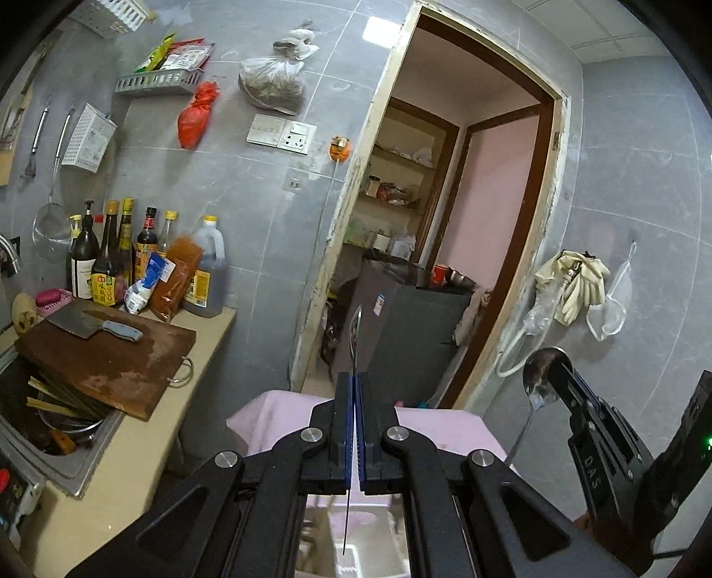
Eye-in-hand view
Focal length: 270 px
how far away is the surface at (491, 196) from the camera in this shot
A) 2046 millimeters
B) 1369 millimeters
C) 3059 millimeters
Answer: B
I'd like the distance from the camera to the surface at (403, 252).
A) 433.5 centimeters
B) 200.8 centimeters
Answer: B
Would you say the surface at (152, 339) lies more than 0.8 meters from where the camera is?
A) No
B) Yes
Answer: A
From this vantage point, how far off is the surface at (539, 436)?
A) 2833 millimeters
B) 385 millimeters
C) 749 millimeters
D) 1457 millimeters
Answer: C
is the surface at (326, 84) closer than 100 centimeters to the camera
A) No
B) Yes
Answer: B
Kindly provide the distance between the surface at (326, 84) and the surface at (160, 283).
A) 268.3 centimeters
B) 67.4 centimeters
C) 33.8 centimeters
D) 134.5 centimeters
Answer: B
